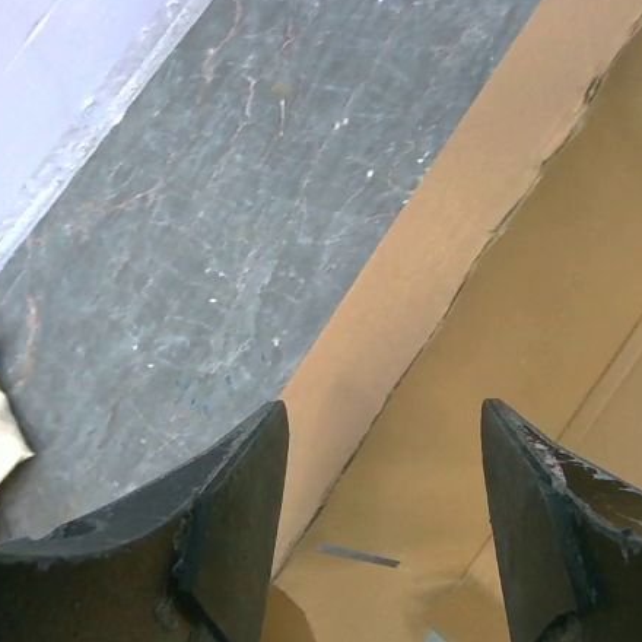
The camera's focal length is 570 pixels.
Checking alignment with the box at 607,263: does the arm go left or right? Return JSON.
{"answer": "right"}
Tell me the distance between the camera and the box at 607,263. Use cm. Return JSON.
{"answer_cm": 28.2}
